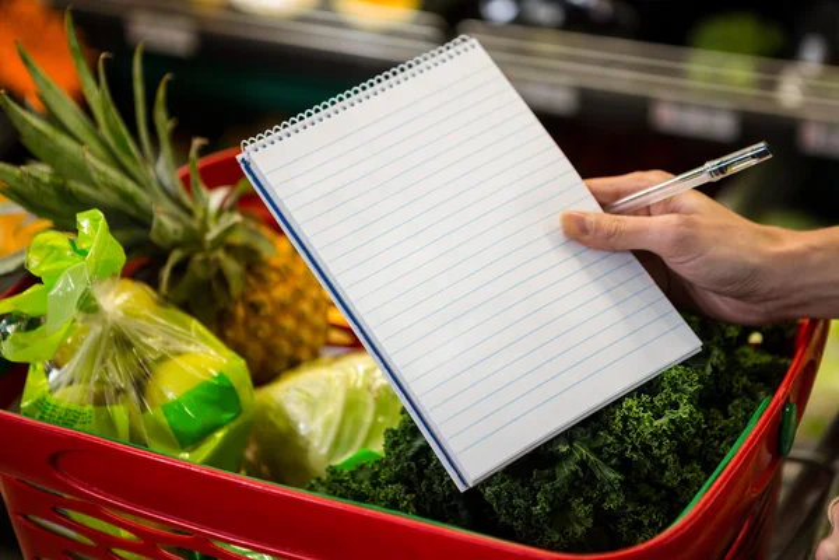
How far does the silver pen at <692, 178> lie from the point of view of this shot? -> 29.2 in from the camera.
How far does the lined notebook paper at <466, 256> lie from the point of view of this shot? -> 28.3 in from the camera.
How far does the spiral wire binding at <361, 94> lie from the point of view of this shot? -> 29.1 in from the camera.
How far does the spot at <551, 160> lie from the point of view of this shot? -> 30.0 in from the camera.
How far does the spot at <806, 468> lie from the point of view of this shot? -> 33.9 in from the camera.
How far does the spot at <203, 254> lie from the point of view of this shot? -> 36.1 in from the camera.
